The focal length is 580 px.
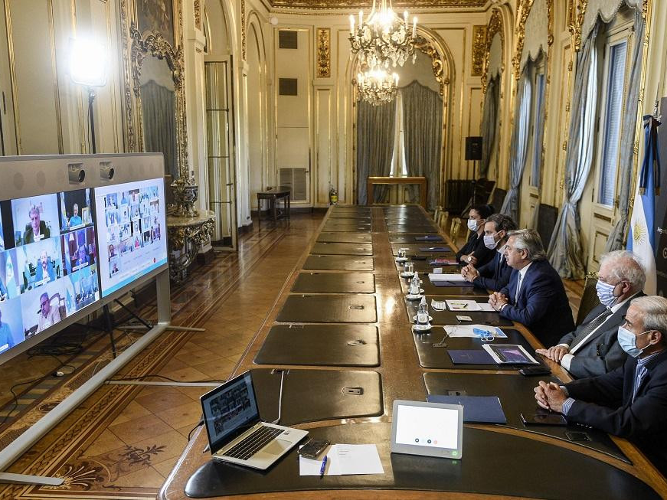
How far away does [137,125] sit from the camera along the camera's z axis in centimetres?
581

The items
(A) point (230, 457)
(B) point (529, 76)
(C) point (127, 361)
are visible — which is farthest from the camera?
(B) point (529, 76)

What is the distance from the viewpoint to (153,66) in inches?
249

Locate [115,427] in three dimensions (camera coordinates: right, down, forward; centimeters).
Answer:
(-129, 105, 340)

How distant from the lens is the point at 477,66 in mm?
13289

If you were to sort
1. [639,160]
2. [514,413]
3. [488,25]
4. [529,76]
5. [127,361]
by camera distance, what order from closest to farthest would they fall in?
[514,413], [127,361], [639,160], [529,76], [488,25]

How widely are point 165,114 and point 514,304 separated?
15.6 ft

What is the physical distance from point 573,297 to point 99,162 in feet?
16.6

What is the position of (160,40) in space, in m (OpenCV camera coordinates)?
(-1.95, -2.36, 6.50)

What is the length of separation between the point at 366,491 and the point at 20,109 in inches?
167

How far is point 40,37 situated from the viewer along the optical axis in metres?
4.42

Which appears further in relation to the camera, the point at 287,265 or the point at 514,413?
the point at 287,265

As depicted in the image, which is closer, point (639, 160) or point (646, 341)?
point (646, 341)

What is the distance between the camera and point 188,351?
473 cm

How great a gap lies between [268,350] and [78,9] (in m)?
3.64

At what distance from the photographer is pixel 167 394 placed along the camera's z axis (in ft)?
12.7

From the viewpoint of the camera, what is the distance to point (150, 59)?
6230 millimetres

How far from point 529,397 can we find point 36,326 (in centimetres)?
257

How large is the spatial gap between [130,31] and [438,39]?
9.20 metres

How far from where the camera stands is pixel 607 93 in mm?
6926

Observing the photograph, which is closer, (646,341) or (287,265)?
(646,341)

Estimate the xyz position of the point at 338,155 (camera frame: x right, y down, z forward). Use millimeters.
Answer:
(127, -2297, 14040)

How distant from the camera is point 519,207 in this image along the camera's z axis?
995 cm
